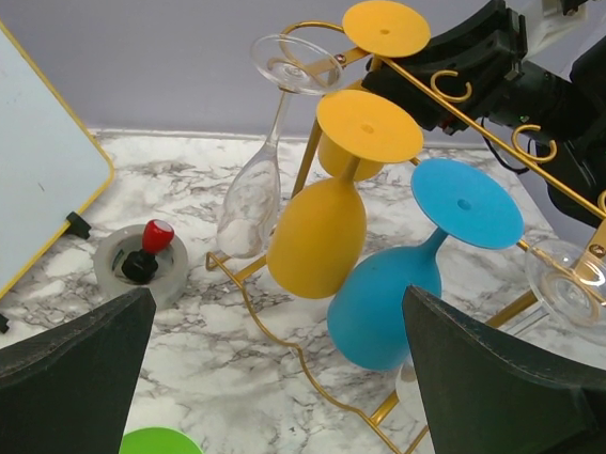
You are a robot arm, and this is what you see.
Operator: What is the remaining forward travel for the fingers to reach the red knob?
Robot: roughly 24.7 cm
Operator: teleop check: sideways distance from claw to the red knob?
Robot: 16.1 cm to the left
